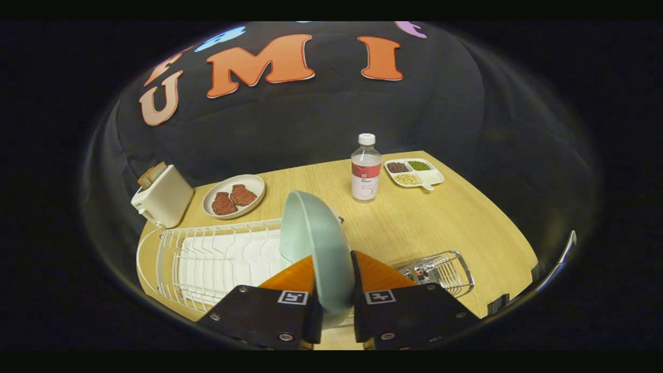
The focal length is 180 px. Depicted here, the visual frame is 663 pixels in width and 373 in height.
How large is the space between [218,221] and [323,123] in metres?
0.462

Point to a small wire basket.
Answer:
(444, 271)

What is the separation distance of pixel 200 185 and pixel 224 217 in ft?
1.311

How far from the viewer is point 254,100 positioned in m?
0.453

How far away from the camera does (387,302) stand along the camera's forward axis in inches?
2.35

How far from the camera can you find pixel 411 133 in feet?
1.978

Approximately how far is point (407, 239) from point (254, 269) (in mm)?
301

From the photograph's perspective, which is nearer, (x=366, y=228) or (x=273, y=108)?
(x=366, y=228)

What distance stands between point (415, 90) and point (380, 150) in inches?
12.00

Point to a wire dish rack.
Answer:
(213, 259)

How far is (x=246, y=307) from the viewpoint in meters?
0.054

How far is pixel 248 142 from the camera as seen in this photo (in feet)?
1.785

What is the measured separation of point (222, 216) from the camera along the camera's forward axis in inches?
14.48

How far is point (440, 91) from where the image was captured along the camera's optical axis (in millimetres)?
482

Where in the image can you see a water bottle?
(365, 166)

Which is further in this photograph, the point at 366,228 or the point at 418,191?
the point at 418,191

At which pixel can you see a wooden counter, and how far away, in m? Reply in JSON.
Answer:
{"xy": [455, 217], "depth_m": 0.327}

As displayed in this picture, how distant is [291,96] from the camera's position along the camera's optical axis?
46.8 cm

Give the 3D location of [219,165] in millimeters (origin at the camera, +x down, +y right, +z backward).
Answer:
(-98, -429, -577)

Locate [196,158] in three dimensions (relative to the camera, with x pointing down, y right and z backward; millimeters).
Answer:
(-134, -528, -535)

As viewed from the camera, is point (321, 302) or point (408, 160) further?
point (408, 160)

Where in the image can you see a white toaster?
(162, 196)
